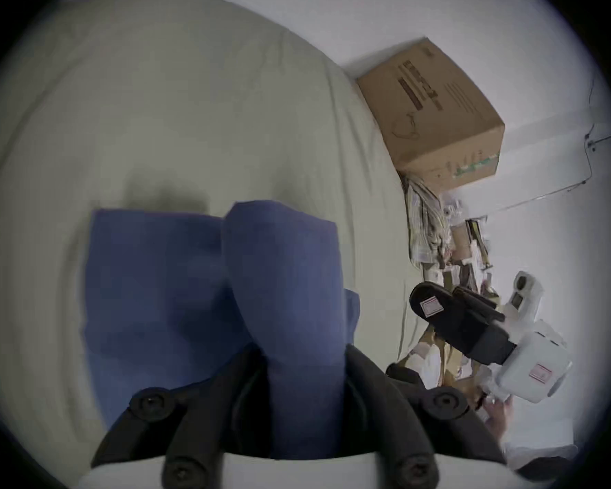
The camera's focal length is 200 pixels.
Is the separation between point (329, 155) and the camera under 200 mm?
No
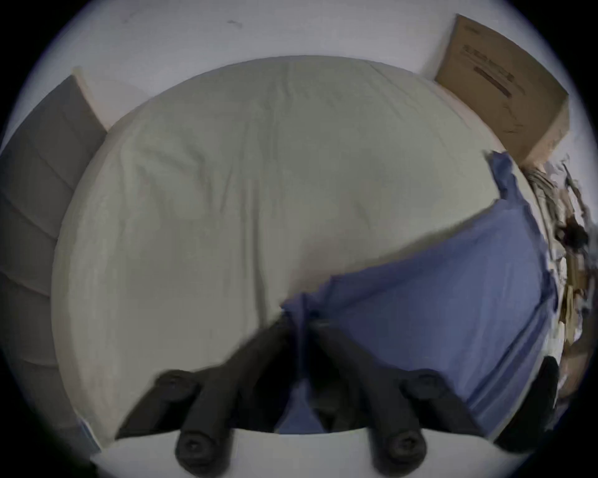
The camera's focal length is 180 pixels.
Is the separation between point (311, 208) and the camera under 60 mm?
No
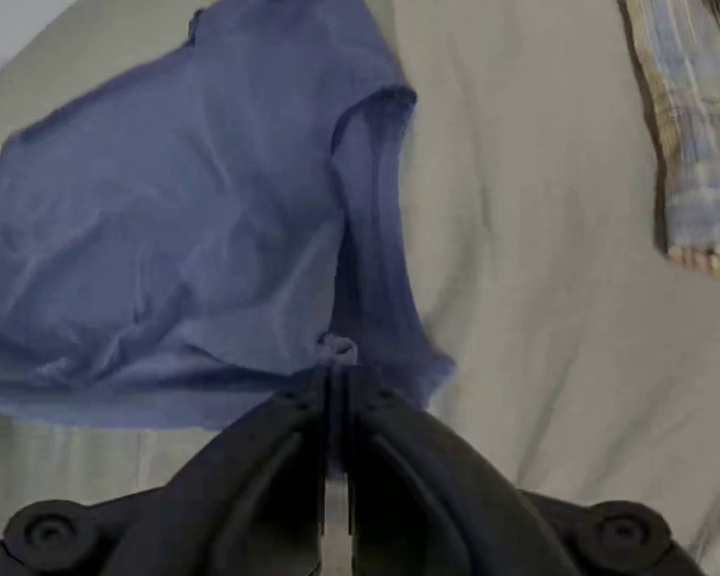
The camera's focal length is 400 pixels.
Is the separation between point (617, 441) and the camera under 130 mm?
No
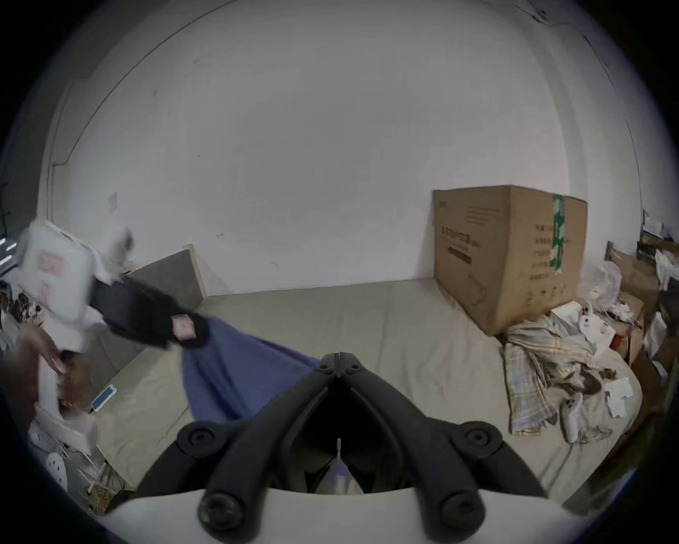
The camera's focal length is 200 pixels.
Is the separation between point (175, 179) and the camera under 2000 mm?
Yes
